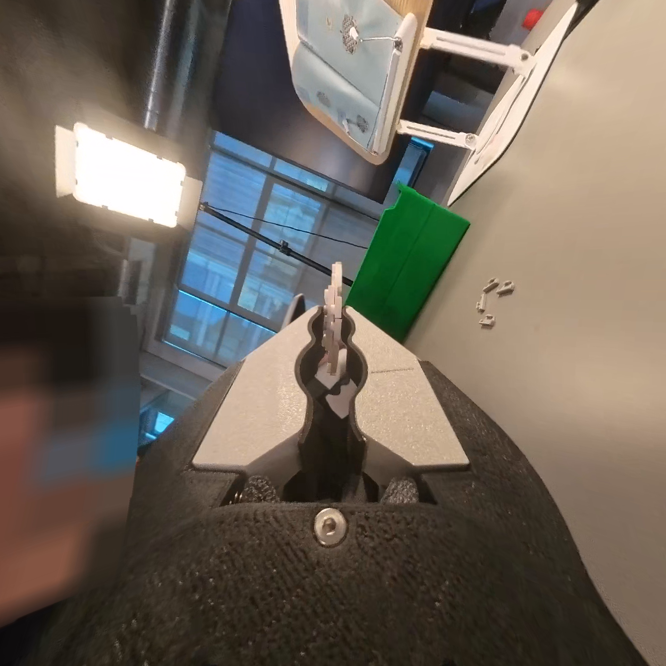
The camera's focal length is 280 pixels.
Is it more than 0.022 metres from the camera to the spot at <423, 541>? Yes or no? Yes.
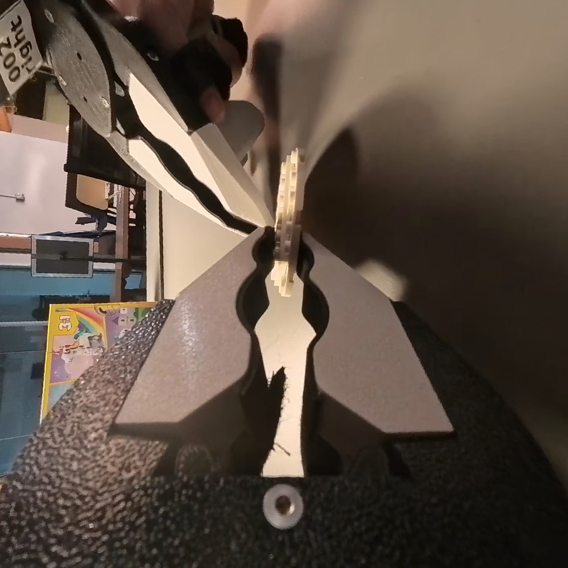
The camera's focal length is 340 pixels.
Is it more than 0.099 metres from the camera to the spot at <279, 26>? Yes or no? Yes.
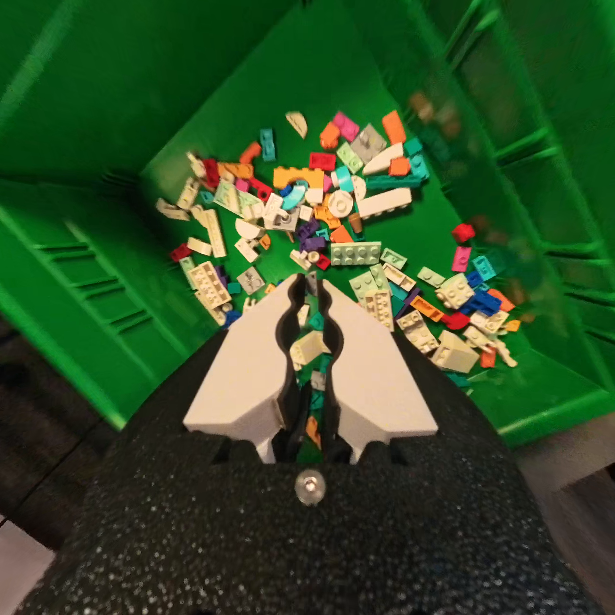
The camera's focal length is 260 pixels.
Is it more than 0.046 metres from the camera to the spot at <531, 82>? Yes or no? Yes.
